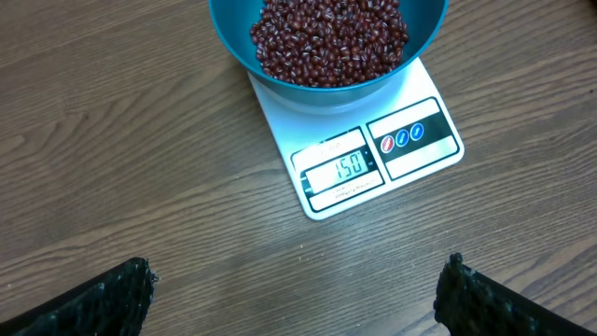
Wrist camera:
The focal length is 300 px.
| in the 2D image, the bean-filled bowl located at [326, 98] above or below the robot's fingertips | above |
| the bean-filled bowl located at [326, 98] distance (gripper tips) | 0.142 metres |
